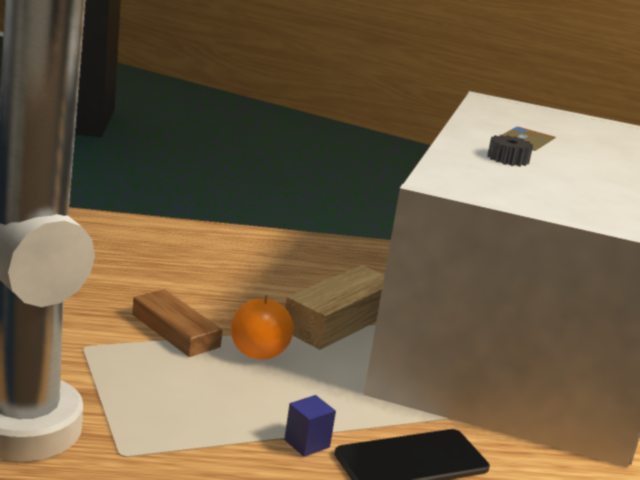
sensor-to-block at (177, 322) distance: 115.9 centimeters.
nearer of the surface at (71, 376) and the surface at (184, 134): The surface at (71, 376).
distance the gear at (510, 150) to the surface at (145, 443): 51.5 centimeters.
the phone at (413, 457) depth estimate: 101.0 centimeters.
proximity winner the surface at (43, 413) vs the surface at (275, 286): The surface at (43, 413).
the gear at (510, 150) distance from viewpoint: 113.9 centimeters.
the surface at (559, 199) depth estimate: 105.8 centimeters.
